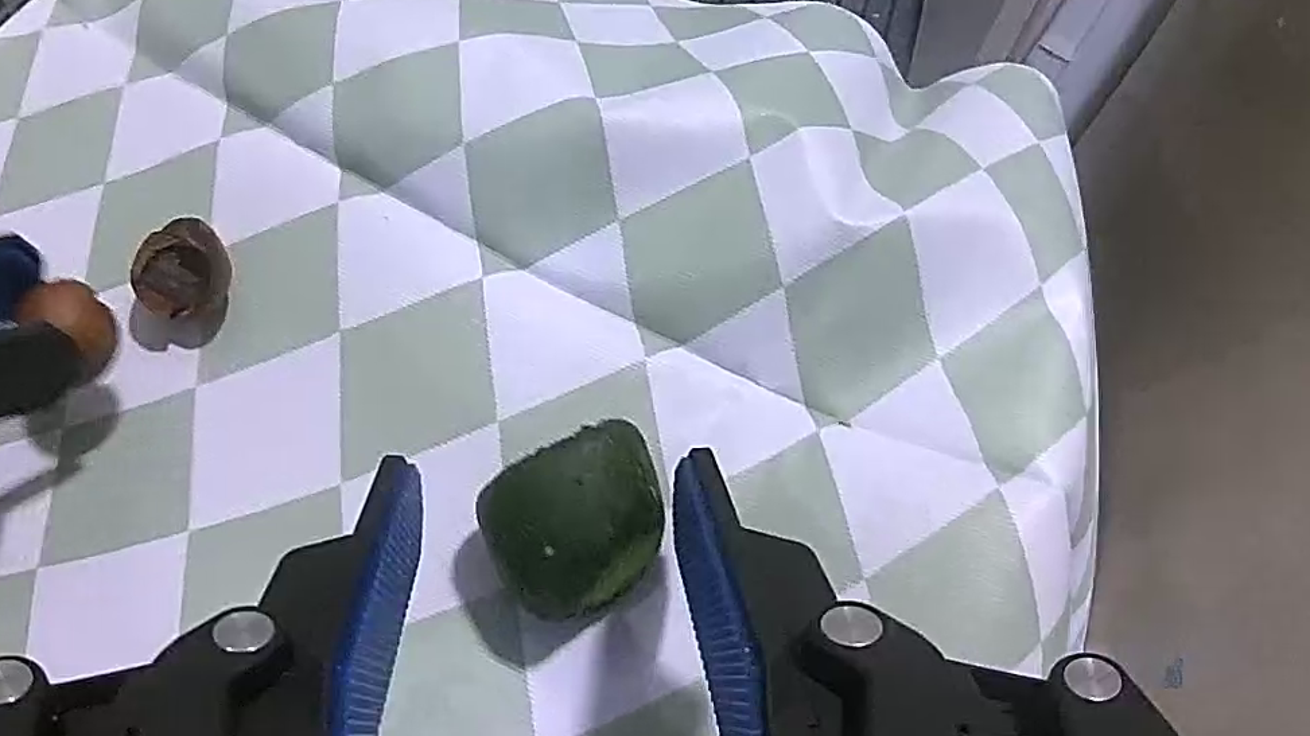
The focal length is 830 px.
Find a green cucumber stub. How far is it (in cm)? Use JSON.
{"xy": [574, 525], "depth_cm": 11.6}
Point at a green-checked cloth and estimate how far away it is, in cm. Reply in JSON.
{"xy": [514, 197], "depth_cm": 17.1}
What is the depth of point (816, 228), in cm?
15.9
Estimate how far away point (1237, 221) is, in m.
0.218
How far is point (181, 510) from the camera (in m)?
0.136
